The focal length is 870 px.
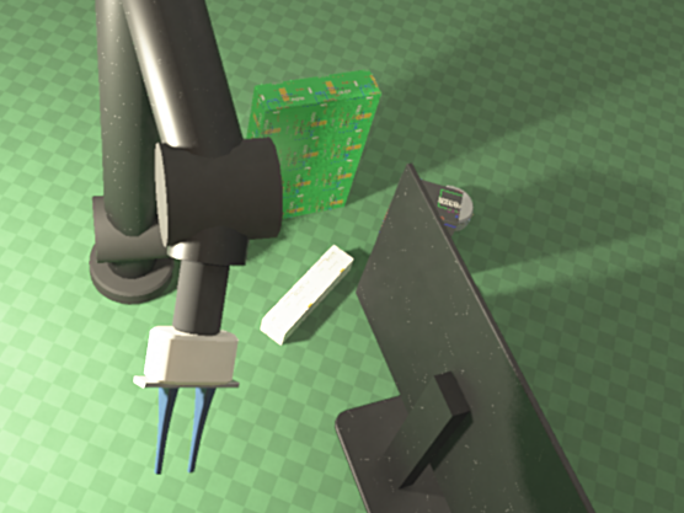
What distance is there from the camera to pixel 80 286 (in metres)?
1.38

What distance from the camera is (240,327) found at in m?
1.40

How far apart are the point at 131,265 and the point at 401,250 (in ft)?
1.44

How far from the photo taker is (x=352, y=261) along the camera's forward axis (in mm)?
1473

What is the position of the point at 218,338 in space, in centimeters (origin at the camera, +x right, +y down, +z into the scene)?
(-12.4, 8.3, 86.6)

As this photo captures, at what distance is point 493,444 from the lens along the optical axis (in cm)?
104.5

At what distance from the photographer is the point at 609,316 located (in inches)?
61.13

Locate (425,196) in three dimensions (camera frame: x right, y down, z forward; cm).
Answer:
(10.2, -7.5, 107.8)

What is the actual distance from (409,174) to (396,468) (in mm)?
446

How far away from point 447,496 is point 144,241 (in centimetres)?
56.0

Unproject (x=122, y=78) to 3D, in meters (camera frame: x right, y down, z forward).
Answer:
(-0.255, -0.207, 0.985)

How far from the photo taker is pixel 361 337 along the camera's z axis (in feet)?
4.69

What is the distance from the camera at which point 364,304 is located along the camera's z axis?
1.33 meters

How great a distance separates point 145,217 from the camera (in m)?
1.24

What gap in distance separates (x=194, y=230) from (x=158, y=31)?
7.58 inches

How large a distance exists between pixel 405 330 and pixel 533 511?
31.1cm

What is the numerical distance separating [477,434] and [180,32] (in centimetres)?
59.8

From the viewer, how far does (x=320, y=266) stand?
1448mm
